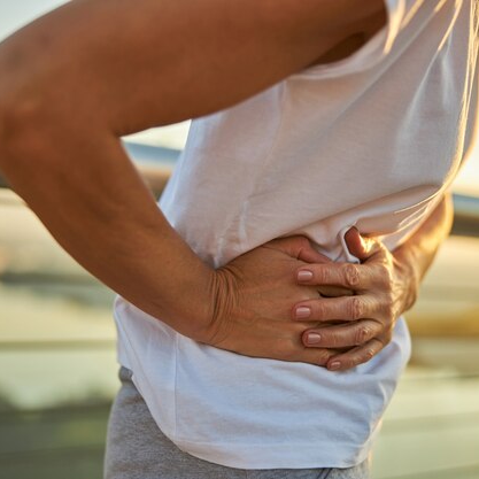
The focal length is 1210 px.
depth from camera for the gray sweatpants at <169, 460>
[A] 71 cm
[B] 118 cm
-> B
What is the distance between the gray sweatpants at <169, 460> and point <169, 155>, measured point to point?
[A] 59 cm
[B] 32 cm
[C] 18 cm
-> A
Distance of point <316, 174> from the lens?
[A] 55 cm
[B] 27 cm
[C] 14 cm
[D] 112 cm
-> D
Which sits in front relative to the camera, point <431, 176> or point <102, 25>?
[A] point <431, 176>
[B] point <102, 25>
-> B
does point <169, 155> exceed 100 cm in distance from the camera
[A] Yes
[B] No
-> A
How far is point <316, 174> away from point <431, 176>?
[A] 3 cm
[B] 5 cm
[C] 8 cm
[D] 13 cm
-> D
